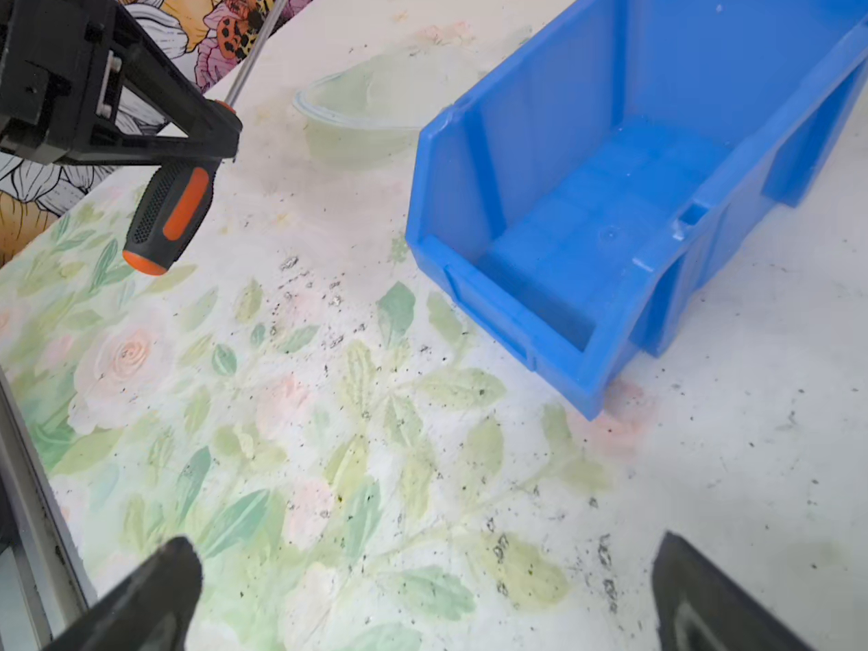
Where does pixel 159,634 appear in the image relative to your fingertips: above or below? below
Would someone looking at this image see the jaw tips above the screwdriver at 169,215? no
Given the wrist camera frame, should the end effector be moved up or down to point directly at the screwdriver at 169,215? up
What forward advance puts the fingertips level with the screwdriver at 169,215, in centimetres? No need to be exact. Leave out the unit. 17
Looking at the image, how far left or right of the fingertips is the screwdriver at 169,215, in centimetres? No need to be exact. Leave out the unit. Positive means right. -13
